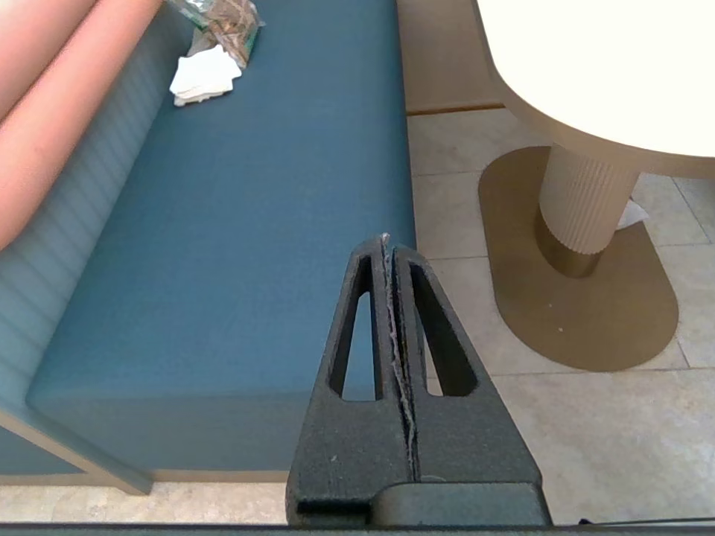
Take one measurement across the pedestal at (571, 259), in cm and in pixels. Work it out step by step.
True size ≈ 43.2 cm
Edge pixels: (493, 283), (648, 236)
Apparent size = √((648 - 493)² + (283 - 236)²) = 162 px
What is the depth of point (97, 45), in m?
0.80
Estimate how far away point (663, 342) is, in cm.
108.2
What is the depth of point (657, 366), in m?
1.05
